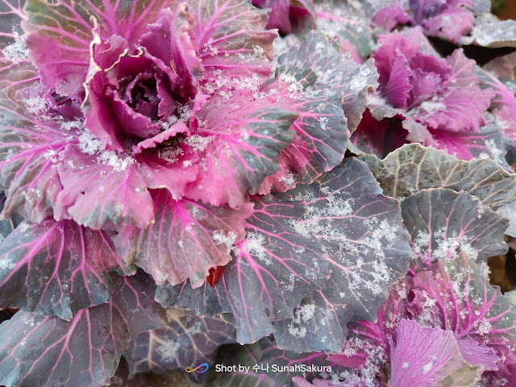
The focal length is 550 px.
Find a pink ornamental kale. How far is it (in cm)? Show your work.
Pixel: (428, 101)
Edges: (375, 64), (504, 150)
Size in the image = sqrt((504 - 375)^2 + (150 - 64)^2) = 155 px
Real size ≈ 10.0 cm
Distance = focal length * real size / size in the image = 550 * 10.0 / 155 = 35.5 cm
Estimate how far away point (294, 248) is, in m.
0.271
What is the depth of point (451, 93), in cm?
36.3
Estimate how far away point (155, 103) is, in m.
0.253
